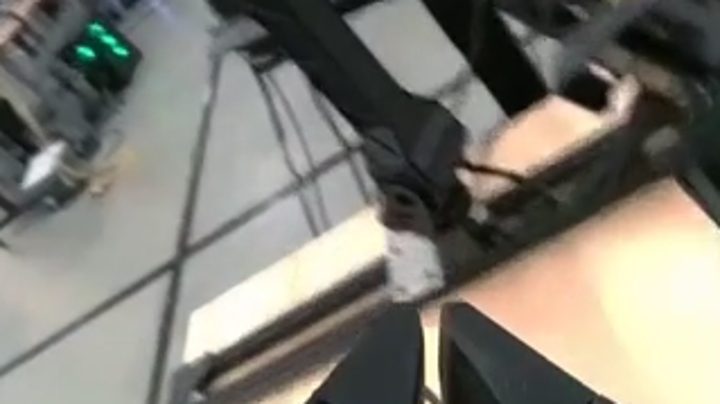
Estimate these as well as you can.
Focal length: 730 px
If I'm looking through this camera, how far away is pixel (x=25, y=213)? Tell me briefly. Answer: About 13.3 feet from the camera.
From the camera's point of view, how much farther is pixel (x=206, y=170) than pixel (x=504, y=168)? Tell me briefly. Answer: About 8.0 feet further away.
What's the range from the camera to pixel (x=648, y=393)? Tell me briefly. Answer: Maybe 1.6 feet.
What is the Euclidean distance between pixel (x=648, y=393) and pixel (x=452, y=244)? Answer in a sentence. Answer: The distance is about 0.7 feet.
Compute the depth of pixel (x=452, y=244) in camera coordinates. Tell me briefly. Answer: Roughly 2.2 feet.
